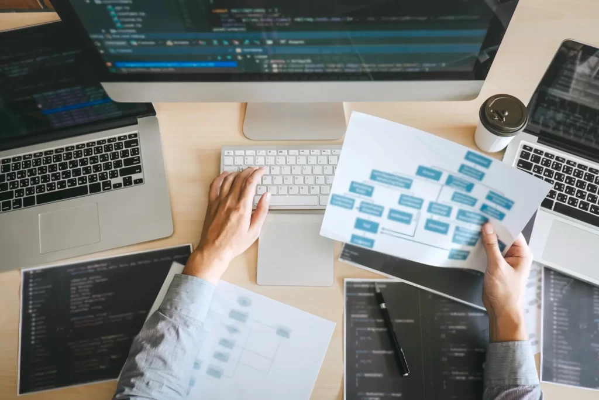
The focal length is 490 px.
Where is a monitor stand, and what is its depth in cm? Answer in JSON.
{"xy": [295, 120], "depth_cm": 86.7}
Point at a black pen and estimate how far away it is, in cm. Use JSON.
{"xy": [392, 333], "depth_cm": 77.5}
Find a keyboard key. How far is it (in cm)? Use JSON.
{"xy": [291, 201], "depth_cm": 81.9}
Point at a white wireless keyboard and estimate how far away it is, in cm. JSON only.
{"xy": [288, 172], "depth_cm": 83.2}
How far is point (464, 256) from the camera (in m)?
0.772
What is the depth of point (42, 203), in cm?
84.1
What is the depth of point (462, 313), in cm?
78.6
